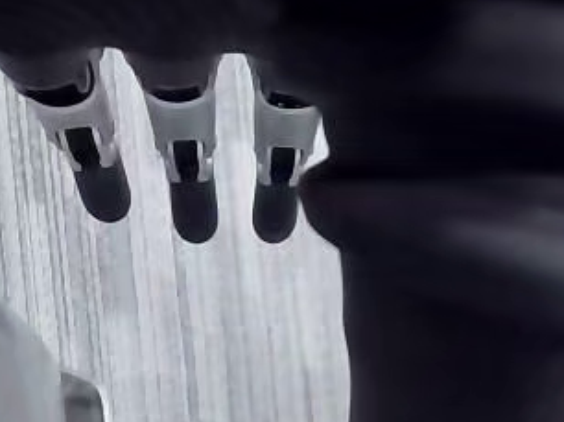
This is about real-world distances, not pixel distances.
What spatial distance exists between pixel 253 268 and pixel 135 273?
0.131 m

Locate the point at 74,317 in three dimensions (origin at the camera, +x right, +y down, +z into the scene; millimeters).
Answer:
(-178, 92, 471)

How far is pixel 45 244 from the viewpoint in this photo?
47.5 cm

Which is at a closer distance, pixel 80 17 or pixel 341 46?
pixel 341 46

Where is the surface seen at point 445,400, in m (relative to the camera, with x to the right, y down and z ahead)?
(0.020, 0.023, 0.064)

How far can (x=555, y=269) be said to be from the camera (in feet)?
0.173

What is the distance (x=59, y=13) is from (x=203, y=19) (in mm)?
21

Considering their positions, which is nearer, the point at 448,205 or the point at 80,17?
the point at 448,205

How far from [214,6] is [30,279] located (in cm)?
44.7

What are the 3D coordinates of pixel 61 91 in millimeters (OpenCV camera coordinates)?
(-44, -23, 120)

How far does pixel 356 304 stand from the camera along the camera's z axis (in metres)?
0.069

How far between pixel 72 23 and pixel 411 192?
51mm

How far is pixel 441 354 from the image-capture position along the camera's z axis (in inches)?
2.45

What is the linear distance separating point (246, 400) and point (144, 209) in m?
0.215

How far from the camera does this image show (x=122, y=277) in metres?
0.507

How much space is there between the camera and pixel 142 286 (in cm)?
51.6

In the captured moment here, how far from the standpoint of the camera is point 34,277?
1.515 feet

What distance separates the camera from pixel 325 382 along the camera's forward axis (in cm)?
61.4

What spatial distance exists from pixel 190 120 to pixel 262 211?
1.33 inches

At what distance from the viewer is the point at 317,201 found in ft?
0.220
